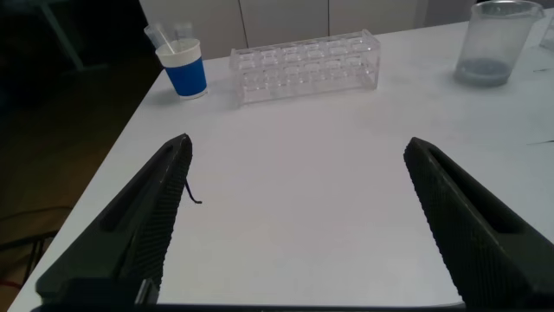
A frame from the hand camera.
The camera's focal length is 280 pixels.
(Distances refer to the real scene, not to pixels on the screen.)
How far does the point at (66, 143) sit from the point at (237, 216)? 222.1 cm.
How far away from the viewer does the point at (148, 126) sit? 47.6 cm.
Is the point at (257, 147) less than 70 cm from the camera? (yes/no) Yes.
